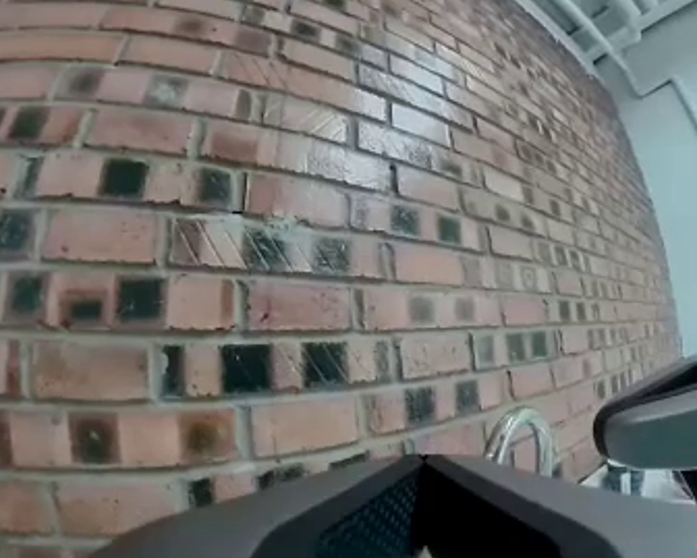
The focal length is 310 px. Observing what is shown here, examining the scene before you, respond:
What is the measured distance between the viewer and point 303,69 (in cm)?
40.7

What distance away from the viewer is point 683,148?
90.3 centimetres

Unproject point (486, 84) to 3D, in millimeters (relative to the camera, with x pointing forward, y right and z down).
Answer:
(606, 290, -449)

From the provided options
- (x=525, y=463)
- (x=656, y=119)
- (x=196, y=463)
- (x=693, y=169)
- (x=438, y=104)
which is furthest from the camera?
(x=656, y=119)

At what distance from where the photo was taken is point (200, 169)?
321mm

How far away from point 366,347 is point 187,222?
22.5 centimetres

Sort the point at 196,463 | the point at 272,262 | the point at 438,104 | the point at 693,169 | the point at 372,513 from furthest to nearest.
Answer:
the point at 693,169
the point at 438,104
the point at 272,262
the point at 196,463
the point at 372,513

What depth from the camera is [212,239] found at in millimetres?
311

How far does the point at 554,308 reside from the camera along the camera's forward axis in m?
0.508

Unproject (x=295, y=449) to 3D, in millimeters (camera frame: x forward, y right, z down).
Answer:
(287, -57, 166)

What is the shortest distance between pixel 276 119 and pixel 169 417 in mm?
342

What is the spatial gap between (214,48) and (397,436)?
1.749 ft

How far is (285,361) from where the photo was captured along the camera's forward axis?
308 millimetres

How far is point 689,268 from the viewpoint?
87.7 cm

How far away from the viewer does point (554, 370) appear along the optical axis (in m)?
0.468

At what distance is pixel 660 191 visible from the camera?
1.013 metres

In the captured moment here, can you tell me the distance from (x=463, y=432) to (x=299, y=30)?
0.630m

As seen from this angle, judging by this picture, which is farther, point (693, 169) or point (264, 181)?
point (693, 169)

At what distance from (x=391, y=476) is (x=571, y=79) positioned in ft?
4.855

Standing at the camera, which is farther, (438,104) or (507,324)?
(438,104)

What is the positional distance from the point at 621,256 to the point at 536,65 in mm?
672

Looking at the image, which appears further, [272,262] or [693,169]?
[693,169]

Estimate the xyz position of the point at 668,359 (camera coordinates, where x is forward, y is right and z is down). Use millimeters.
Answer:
(774, 1189, 288)
